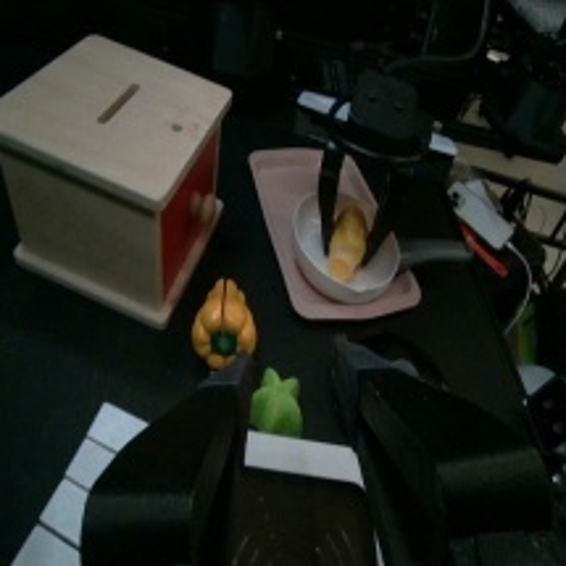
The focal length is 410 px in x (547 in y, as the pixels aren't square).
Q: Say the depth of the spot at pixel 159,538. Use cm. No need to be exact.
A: 7cm
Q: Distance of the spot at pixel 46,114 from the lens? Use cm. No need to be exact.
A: 29cm
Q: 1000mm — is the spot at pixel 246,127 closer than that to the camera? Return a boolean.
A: True
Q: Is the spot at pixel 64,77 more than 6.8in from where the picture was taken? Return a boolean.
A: True
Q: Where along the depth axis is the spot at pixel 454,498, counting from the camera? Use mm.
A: 70mm
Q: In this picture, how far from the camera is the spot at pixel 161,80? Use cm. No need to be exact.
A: 35cm
